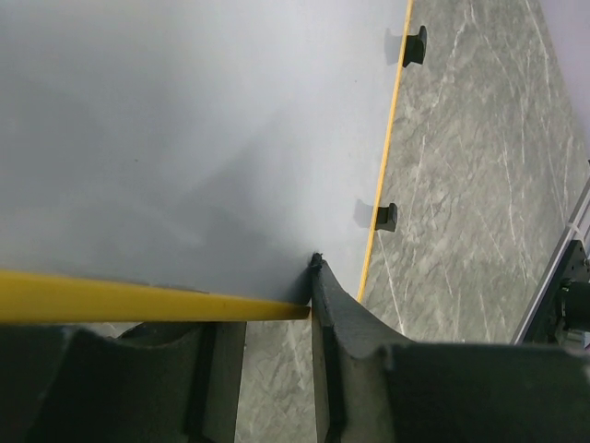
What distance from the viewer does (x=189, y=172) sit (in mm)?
88

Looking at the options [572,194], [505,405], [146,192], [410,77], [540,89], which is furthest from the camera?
[572,194]

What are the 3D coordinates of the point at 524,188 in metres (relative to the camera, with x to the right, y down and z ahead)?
(0.286, -0.044, 0.443)

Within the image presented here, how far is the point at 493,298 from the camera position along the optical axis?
0.40 m

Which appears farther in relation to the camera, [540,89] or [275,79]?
[540,89]

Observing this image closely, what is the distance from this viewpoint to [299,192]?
0.14 m

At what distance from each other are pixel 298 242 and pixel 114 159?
80mm

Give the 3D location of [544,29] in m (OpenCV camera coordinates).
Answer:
(0.345, -0.268, 0.491)

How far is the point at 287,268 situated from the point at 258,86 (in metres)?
0.06

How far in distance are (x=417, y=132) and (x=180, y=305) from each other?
0.31 metres

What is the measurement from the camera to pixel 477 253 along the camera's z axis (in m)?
0.38

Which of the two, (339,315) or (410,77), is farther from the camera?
(410,77)

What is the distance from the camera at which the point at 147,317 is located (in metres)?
0.07

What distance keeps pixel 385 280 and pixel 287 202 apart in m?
0.20

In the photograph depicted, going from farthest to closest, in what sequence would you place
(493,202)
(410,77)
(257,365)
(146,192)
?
(493,202) > (410,77) > (257,365) > (146,192)

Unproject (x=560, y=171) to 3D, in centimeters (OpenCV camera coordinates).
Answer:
(38.0, -7.5, 50.7)

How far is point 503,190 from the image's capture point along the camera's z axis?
0.41 meters

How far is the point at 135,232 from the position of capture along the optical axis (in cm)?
7.4

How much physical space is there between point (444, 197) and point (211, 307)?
1.042ft

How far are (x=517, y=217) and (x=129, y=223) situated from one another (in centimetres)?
47.0

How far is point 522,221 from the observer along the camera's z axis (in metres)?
0.44

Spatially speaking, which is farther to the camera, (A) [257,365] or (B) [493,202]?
(B) [493,202]

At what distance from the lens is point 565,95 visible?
20.74 inches
